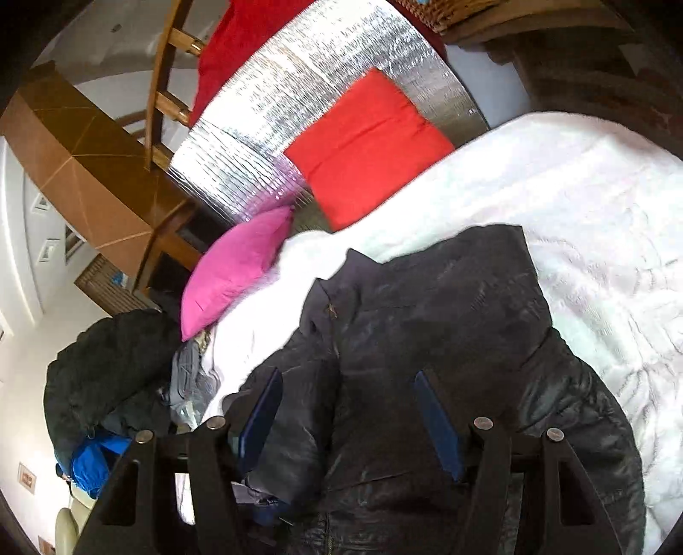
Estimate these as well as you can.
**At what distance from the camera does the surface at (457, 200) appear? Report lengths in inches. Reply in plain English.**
The distance from the camera to the surface at (457, 200) is 13.6 inches.

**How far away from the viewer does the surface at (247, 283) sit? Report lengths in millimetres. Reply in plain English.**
The surface at (247, 283) lies at roughly 523 millimetres from the camera.

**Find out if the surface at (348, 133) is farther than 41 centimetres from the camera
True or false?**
true

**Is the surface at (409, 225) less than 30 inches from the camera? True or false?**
true

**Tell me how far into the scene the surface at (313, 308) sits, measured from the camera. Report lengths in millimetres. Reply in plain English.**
Measured from the camera, the surface at (313, 308) is 415 millimetres away.

